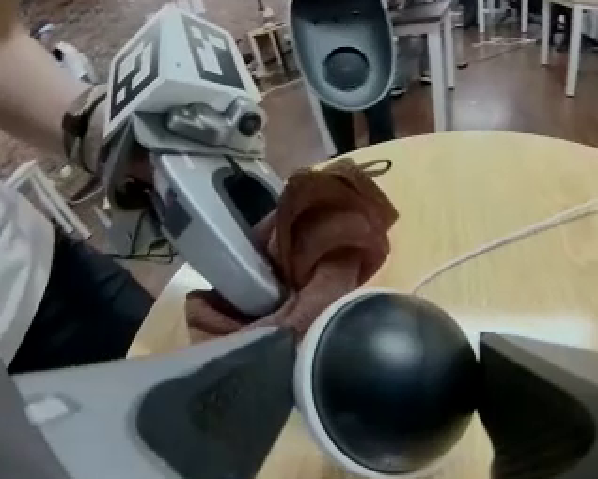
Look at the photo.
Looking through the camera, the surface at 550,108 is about 130.7 centimeters away.
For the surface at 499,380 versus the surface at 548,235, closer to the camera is the surface at 499,380.
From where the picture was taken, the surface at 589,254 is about 15.9 centimeters away.
